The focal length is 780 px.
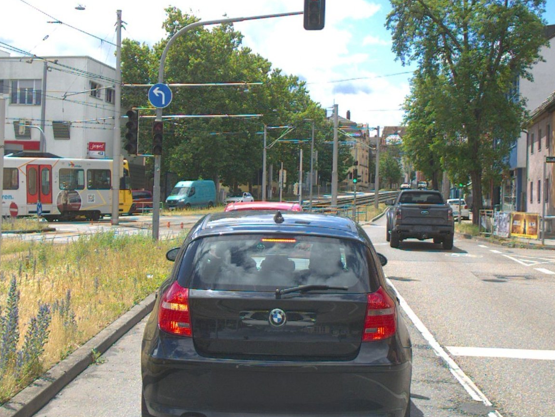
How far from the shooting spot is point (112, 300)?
32.4ft

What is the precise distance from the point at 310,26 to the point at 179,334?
15.0 metres

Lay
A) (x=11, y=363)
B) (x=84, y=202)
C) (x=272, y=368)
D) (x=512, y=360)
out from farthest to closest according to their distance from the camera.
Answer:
(x=84, y=202) → (x=512, y=360) → (x=11, y=363) → (x=272, y=368)

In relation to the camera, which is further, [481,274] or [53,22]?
[53,22]

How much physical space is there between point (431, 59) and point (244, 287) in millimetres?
36593

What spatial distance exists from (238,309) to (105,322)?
4.63 meters

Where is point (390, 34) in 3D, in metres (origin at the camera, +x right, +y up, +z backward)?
(5.63, 8.26, -38.80)

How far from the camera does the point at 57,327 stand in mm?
7571

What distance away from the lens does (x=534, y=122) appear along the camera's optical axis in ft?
143

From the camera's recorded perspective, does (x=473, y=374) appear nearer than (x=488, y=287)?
Yes

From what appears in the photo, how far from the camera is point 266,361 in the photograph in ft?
14.4

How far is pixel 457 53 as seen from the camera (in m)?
40.1

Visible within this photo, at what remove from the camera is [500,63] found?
3580cm

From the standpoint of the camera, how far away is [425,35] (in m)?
39.7

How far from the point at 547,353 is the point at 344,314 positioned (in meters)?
4.47

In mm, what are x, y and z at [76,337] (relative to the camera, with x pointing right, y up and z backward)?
(-1946, -1190, -7441)

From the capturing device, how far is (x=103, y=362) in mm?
7080

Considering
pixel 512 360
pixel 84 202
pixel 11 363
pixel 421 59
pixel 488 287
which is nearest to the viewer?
pixel 11 363

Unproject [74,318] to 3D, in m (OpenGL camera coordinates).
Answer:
(-2.13, -1.10, -8.08)

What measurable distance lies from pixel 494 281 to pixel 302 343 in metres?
11.9

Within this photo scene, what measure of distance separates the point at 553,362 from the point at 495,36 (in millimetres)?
29983

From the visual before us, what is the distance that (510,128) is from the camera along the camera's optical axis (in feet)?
119

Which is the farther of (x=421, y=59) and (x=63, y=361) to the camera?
(x=421, y=59)
